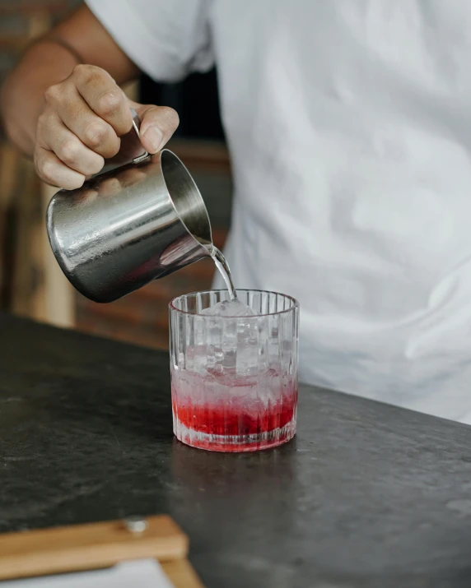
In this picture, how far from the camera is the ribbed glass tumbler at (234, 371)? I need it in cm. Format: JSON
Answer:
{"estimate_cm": 74}
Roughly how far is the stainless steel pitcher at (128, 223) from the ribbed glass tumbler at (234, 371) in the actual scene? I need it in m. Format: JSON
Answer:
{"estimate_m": 0.12}
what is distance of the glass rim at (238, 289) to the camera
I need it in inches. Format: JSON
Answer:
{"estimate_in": 32}
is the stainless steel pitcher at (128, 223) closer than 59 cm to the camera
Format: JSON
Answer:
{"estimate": false}
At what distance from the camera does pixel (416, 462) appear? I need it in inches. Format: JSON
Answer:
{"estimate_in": 29}
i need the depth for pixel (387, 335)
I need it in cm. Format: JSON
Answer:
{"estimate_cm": 94}
